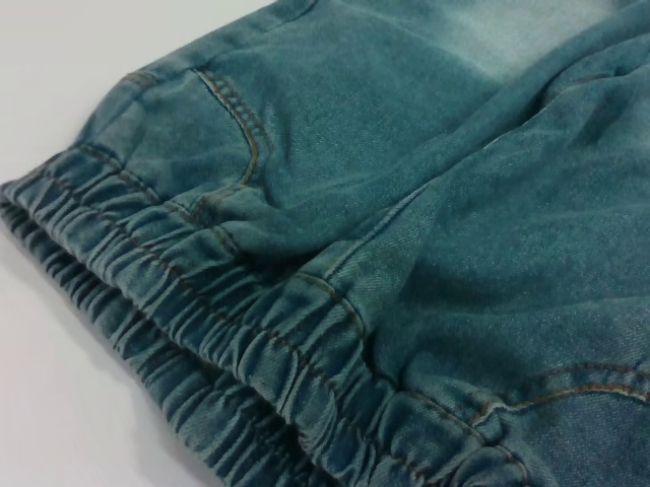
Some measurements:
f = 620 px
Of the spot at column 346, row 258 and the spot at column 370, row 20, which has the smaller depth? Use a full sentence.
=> From the camera's viewpoint, the closer of the spot at column 346, row 258 and the spot at column 370, row 20 is the spot at column 346, row 258.
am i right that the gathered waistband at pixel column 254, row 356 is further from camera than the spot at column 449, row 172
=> No
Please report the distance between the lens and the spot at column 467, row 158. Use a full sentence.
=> The camera depth at the spot at column 467, row 158 is 10.8 inches.
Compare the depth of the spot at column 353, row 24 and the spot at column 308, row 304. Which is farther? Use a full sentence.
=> Of the spot at column 353, row 24 and the spot at column 308, row 304, the one with the larger depth is the spot at column 353, row 24.
